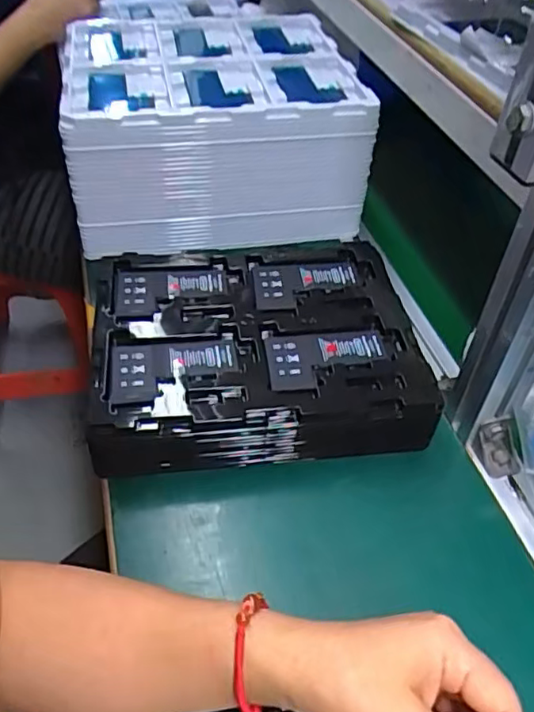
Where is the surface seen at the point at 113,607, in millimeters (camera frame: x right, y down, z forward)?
(-88, 144, 349)

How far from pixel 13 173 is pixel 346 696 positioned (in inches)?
38.72

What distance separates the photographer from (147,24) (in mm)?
758

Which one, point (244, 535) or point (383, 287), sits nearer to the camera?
point (244, 535)

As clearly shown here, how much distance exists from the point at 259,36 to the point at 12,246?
0.528m

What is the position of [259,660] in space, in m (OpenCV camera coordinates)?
(-0.004, 0.156, 0.312)

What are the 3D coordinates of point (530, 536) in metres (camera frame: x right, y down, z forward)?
(0.205, 0.140, 0.475)

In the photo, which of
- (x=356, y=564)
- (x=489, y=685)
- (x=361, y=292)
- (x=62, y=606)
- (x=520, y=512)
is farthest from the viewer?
(x=361, y=292)

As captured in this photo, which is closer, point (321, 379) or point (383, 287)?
point (321, 379)

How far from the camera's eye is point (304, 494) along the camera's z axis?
484 millimetres

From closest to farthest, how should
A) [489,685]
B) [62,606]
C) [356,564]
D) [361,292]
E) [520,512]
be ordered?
1. [489,685]
2. [62,606]
3. [356,564]
4. [520,512]
5. [361,292]

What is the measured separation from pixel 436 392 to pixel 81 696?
32.1 centimetres

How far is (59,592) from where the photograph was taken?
14.43 inches

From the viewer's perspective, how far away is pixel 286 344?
521 mm

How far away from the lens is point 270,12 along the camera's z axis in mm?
818

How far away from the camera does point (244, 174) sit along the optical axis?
639 millimetres

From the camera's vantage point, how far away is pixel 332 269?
0.594 metres

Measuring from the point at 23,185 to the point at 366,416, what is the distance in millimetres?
785

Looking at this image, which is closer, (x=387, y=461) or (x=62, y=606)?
(x=62, y=606)

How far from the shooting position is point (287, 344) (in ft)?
1.710

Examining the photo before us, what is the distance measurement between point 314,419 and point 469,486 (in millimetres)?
149

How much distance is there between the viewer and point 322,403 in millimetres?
479

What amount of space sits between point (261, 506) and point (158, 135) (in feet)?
1.229
